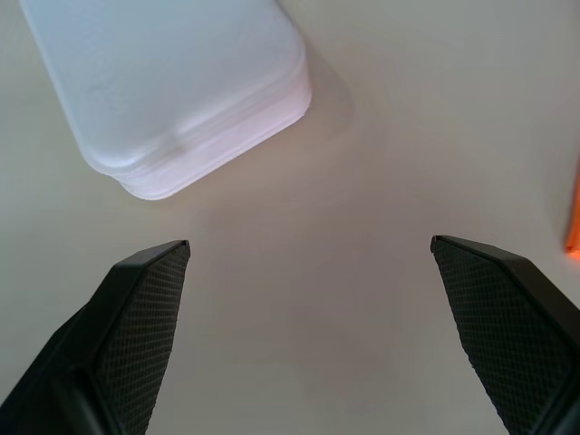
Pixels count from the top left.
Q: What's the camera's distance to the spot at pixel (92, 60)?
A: Its depth is about 0.125 metres.
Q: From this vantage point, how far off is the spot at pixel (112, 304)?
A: The depth is 0.062 metres.
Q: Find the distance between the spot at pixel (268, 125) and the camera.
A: Around 0.138 metres.
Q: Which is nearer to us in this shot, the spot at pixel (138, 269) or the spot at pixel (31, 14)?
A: That's the spot at pixel (138, 269).
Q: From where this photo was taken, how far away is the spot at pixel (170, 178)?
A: Looks like 0.134 metres.
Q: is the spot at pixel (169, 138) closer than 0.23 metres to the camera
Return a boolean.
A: true
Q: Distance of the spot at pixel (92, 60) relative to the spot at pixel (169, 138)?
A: Just about 0.044 metres.
